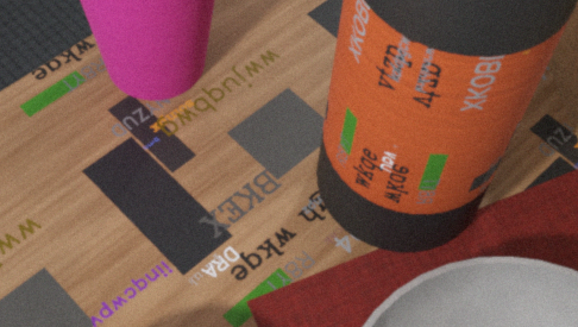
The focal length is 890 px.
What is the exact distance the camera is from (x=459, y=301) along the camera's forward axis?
0.406m

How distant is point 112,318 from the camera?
41.9 centimetres

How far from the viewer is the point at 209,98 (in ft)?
1.609

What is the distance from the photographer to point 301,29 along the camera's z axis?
52.1cm

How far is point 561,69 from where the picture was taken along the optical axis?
1.640 feet

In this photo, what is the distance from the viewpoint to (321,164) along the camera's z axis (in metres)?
0.445

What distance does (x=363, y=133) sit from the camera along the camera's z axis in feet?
1.245

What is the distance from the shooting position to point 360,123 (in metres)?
0.376
